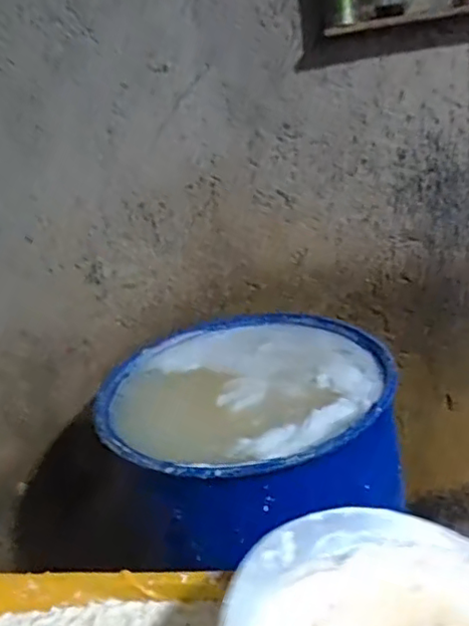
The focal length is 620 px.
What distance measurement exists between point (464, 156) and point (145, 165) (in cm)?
67.7

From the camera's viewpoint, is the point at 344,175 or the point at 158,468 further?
the point at 344,175

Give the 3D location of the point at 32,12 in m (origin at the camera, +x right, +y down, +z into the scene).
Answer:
(-0.375, -0.558, 1.193)

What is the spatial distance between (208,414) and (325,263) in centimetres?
47.4

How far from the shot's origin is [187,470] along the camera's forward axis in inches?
38.90

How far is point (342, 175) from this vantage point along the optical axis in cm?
133.6

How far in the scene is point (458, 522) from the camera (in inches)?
70.69

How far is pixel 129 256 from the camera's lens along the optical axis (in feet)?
4.660

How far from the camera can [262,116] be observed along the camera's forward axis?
4.176ft

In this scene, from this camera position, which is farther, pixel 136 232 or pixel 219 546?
pixel 136 232

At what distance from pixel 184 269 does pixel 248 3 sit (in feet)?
1.850

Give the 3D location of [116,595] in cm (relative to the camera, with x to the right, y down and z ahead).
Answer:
(-13.7, 33.0, 72.5)

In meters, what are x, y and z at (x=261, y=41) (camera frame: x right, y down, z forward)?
(0.052, -0.508, 1.183)

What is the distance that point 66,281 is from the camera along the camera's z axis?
57.21 inches

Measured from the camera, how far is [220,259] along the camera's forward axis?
1.430m

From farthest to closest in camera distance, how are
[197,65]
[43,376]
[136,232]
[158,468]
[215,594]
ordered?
[43,376]
[136,232]
[197,65]
[158,468]
[215,594]

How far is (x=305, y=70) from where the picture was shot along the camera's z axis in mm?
1224

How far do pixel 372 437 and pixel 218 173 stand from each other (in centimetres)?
64.2

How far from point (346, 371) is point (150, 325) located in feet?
1.727

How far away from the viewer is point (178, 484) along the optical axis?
1008 millimetres

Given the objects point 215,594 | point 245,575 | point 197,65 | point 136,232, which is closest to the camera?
point 245,575

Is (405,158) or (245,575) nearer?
(245,575)

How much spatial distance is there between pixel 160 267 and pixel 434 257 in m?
0.635
